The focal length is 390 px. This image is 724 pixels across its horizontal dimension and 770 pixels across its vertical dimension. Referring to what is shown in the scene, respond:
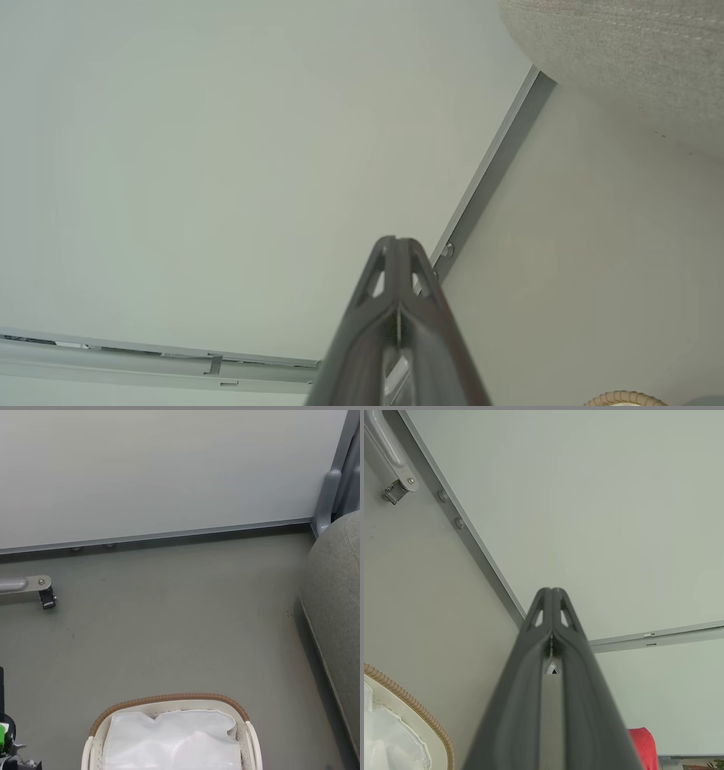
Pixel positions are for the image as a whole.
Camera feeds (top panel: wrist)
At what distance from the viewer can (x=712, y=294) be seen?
1.302 ft

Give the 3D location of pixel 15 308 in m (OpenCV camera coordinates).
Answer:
(-0.701, 0.215, 0.785)

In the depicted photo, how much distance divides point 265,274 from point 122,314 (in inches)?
12.47

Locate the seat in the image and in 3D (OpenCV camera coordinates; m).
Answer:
[707,54], at (0.165, -0.072, 0.173)

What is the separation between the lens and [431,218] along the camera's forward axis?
2.672 ft

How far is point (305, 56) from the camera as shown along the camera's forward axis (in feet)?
2.063

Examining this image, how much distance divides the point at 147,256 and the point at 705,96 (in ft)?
2.785

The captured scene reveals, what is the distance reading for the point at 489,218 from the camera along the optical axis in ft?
2.696

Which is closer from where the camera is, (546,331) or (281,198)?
(546,331)

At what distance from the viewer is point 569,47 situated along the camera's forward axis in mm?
286

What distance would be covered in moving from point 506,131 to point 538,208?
0.527ft

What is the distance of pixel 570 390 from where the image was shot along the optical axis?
0.536 m

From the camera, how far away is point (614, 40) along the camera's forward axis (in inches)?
9.11

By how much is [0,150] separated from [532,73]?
0.898 metres

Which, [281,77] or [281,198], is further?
[281,198]

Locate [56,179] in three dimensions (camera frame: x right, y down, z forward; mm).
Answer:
(-513, -39, 665)

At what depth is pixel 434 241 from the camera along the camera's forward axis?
0.844 meters

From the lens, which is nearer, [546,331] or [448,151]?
[546,331]
